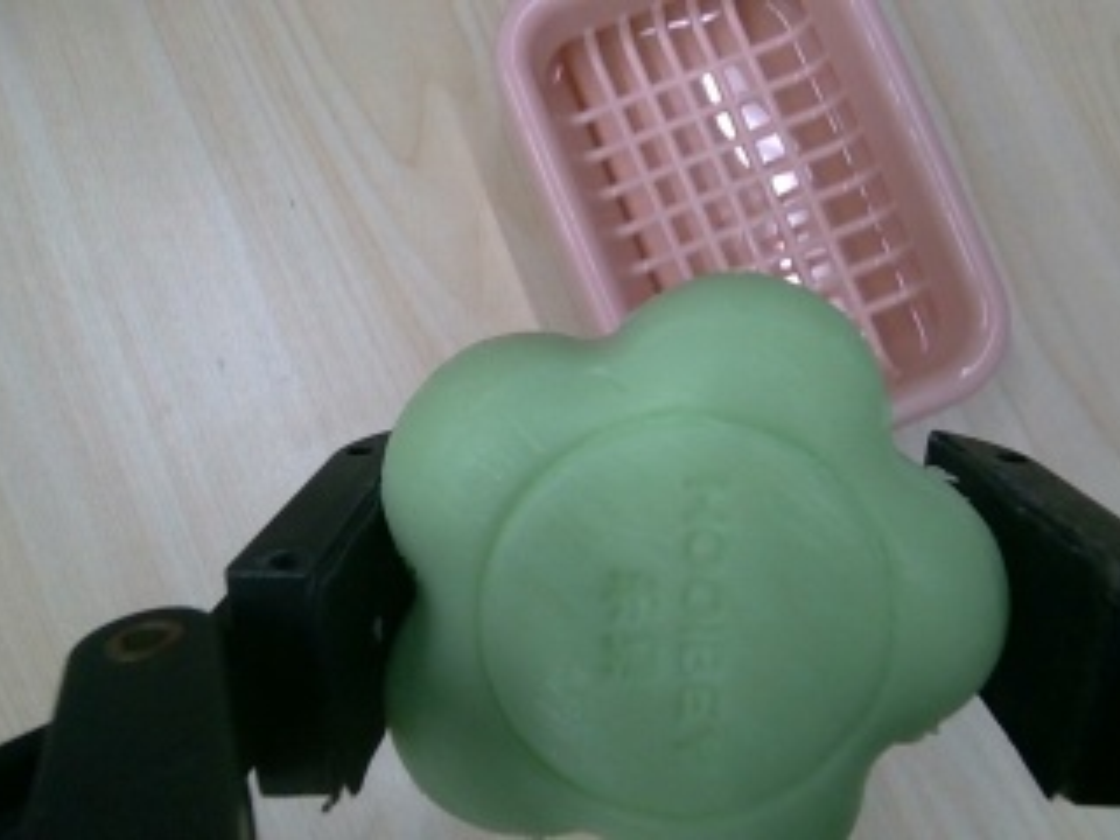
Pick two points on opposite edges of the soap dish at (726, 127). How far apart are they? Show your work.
True span ≈ 8.3 cm
Opposite edges: (576, 266), (929, 122)
Span in pixels = √((929 - 576)² + (266 - 122)²) = 381 px
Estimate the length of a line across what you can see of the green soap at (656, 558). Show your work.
True span ≈ 5.5 cm
Opposite edges: (407, 558), (995, 558)
Span in pixels = 995 - 407 = 588 px
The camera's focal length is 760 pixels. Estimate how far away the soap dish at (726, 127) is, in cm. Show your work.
Distance from the camera = focal length × true span / span in pixels = 760 × 8.3 / 381 = 16.6 cm
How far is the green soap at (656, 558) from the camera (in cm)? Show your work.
Distance from the camera = focal length × true span / span in pixels = 760 × 5.5 / 588 = 7.1 cm
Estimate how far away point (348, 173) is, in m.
0.20
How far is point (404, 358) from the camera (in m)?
0.20
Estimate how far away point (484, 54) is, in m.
0.20
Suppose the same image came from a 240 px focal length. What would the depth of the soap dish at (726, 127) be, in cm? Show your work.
Distance from the camera = focal length × true span / span in pixels = 240 × 8.3 / 381 = 5.2 cm
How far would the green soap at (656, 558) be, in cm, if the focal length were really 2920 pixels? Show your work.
Distance from the camera = focal length × true span / span in pixels = 2920 × 5.5 / 588 = 27.3 cm
